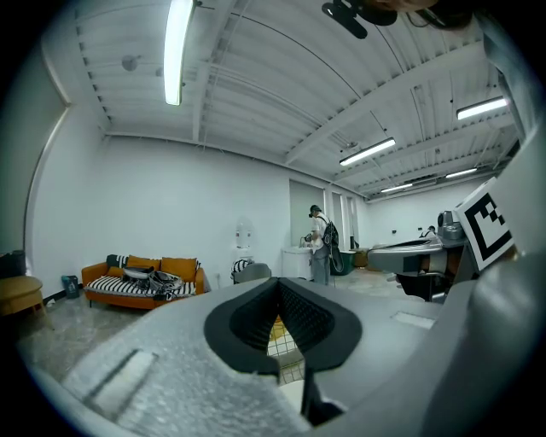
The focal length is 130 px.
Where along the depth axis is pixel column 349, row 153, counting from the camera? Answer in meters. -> 2.42
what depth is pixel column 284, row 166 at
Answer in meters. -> 2.76
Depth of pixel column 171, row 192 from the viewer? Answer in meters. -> 1.74
